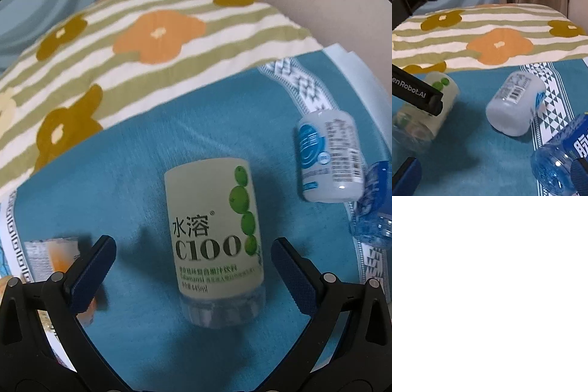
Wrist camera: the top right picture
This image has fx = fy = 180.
Q: The white cup at [514, 103] less wide than 10 centimetres? True or false?
A: True
Q: Roughly how long would you say the white cup at [514, 103] is?
A: 9.1 centimetres
Q: Find the real distance, not the image one, between the white cup at [514, 103] and the flowered blanket at [500, 39].
A: 62.3 centimetres
Q: Depth check: which is nearer the camera, the flowered blanket at [500, 39] or the white cup at [514, 103]?
A: The white cup
